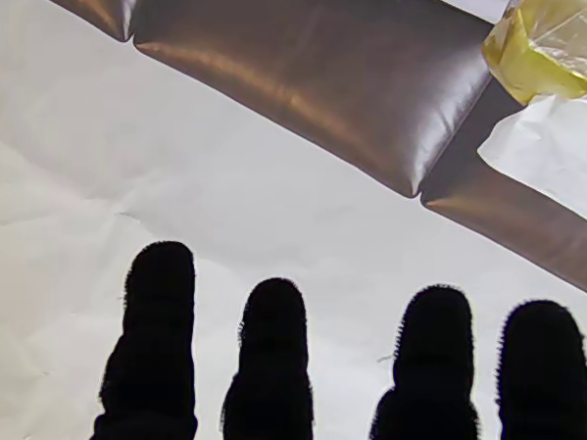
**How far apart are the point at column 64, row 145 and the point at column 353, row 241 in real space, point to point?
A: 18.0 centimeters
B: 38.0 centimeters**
B

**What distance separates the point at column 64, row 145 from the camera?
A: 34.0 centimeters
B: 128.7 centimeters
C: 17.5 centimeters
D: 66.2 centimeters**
D

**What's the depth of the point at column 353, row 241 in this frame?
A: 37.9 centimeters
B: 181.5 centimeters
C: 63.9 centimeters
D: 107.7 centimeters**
C

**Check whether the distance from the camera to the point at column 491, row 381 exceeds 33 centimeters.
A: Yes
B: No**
A

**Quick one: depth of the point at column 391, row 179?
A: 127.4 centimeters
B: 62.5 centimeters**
B

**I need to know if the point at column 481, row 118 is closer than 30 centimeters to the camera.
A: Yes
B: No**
B

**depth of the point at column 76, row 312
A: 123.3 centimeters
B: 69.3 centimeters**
B

